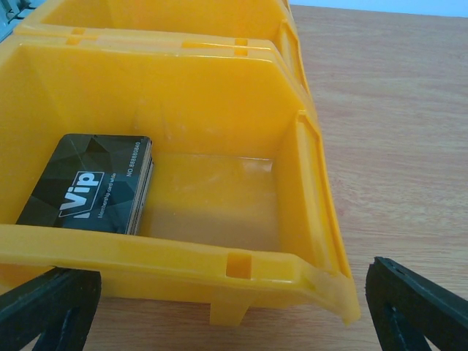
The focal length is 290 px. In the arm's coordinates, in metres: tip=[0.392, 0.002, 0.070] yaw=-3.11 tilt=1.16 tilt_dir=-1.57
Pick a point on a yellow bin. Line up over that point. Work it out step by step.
Yellow bin: pixel (239, 234)
Going straight down, the gripper lands at: (233, 274)
Offset right in the image ≈ 0.006 m
Offset up in the image ≈ 0.047 m
Image right, in the arm's axes = (cos(yaw), sin(yaw)) = (cos(-3.11), sin(-3.11)) = (-1.000, -0.032)
Image up, in the arm's axes = (-sin(yaw), cos(yaw)) = (0.032, -1.000)
Move = offset right × image right + offset up × image up = 0.006 × (-1.000, -0.032) + 0.047 × (0.032, -1.000) = (-0.004, -0.047) m
Goal = tip + move = (0.392, 0.002) + (-0.004, -0.047) = (0.388, -0.045) m
Distance to move = √((-0.004)² + (-0.047)²) = 0.047 m
Lined up to begin with (within 0.02 m)? 0.047 ≥ 0.02, so no
